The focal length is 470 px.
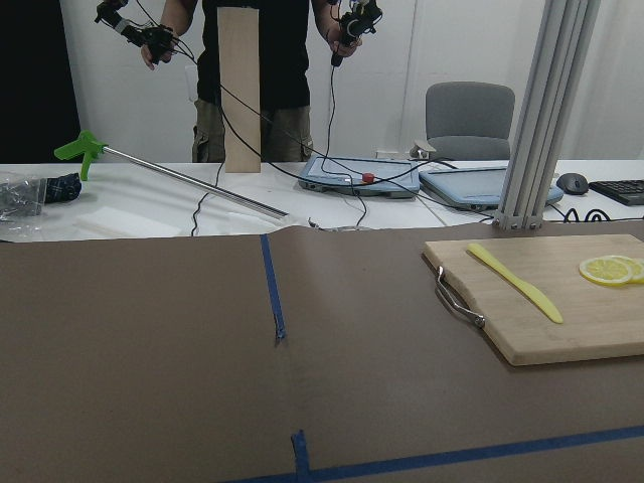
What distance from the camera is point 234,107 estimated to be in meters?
1.168

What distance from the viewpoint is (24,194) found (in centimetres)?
89.2

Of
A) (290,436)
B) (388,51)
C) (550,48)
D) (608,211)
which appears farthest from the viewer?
(388,51)

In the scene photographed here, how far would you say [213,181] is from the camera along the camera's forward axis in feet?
3.851

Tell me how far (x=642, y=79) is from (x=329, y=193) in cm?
198.5

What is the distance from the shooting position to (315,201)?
1.081 meters

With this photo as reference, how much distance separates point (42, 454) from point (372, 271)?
0.390 meters

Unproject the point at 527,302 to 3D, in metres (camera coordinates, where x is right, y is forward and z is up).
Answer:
(0.226, 0.514, -0.064)

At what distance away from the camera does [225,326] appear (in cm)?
48.0

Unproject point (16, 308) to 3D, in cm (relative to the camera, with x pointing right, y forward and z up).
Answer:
(-32.2, 49.1, -6.8)

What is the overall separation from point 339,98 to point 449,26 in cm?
68.5

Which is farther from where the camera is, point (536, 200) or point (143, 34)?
point (143, 34)

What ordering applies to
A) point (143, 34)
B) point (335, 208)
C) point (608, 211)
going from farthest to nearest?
1. point (143, 34)
2. point (608, 211)
3. point (335, 208)

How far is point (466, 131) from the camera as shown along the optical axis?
224.4 centimetres

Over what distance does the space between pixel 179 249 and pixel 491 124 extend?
6.542 feet

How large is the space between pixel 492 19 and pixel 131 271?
2.561m

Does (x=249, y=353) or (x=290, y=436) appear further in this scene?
(x=249, y=353)

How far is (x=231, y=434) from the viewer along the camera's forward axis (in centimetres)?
36.1

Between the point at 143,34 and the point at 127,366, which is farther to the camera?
the point at 143,34

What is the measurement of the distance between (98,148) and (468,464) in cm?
104.5

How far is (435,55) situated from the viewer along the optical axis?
8.280 feet

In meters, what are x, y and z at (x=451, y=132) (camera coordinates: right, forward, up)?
(0.615, 2.236, 0.535)

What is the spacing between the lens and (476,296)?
521 millimetres
